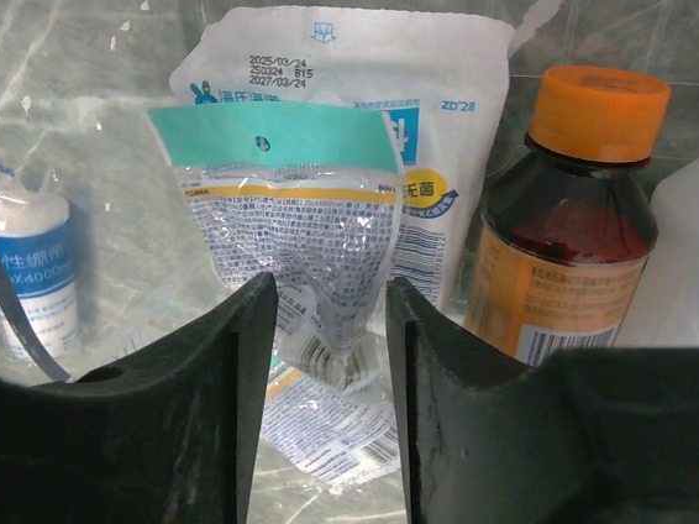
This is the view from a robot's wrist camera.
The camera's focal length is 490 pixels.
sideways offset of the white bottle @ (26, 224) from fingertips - 13 centimetres left
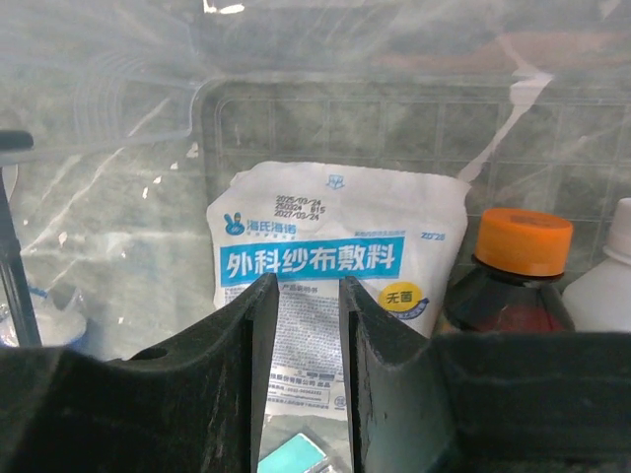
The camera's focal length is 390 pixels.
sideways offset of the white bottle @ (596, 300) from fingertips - 10 centimetres right
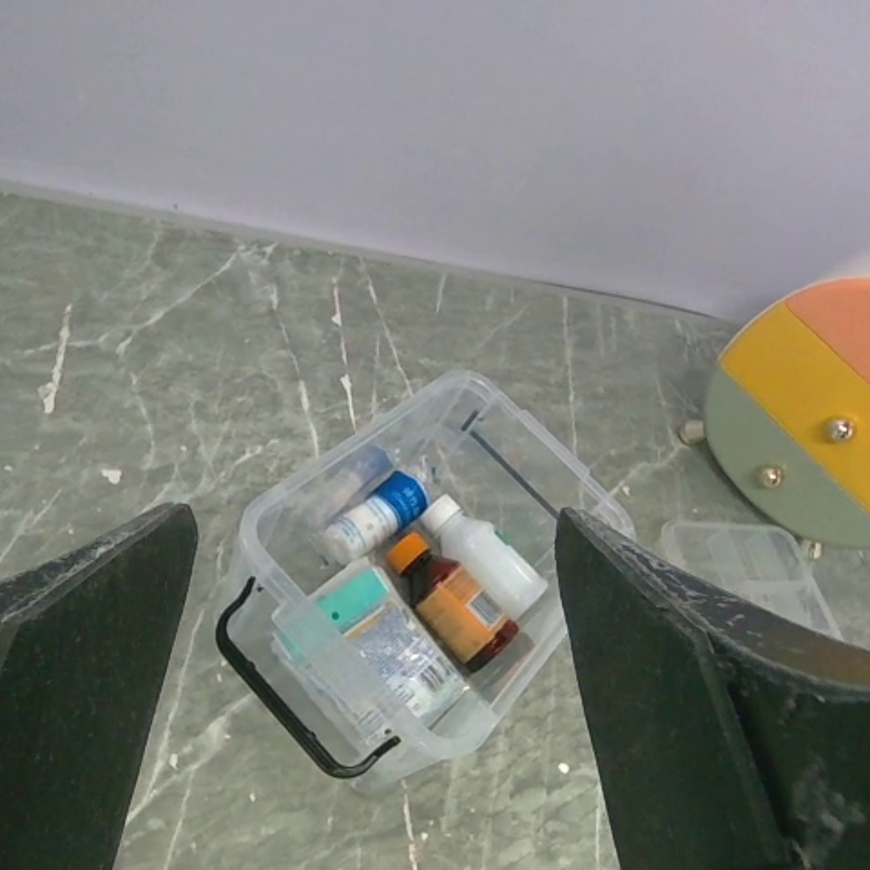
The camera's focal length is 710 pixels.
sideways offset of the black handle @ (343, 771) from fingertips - 3 centimetres left
